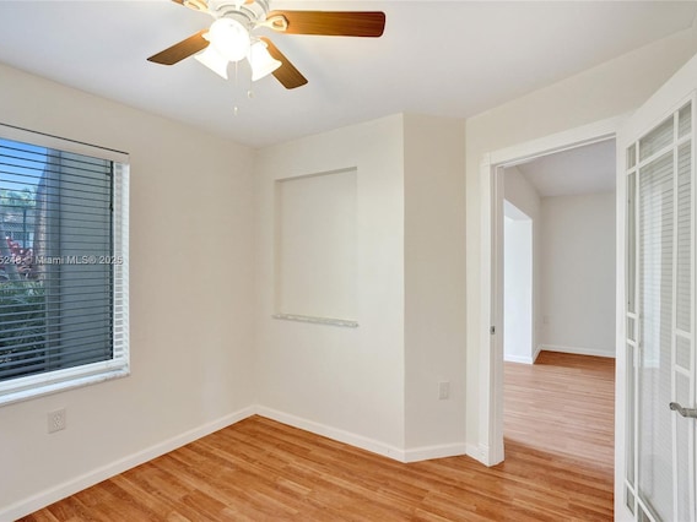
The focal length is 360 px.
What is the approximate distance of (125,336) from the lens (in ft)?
8.20

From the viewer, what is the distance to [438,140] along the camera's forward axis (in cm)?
258

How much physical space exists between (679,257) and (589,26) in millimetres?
1078

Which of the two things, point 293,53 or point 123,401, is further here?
point 123,401

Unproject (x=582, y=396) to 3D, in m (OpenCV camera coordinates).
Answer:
(2.51, 1.45, 3.78)

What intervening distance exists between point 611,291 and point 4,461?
6833 mm

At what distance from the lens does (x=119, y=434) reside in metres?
2.44

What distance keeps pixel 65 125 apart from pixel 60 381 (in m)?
1.54

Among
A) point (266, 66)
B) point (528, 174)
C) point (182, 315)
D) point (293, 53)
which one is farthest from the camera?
point (528, 174)

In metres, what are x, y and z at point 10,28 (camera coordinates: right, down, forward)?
(-1.52, -1.05, 1.67)

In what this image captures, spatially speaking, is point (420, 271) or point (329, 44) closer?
point (329, 44)

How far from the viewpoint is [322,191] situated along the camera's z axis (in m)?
3.09

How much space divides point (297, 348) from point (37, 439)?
1701 millimetres

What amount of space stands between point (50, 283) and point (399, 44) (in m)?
2.35

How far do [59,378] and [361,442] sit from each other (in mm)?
2026

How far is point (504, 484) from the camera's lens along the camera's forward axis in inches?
88.0

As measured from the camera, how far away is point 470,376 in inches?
102

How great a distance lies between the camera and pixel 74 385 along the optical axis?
221 centimetres

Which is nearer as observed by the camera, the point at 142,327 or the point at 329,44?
the point at 329,44

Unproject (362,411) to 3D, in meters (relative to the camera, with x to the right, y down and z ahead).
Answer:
(0.11, 1.15, 2.76)

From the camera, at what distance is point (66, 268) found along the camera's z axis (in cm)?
224

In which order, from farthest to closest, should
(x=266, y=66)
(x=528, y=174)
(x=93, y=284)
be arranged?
(x=528, y=174), (x=93, y=284), (x=266, y=66)

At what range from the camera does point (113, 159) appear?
2.40m
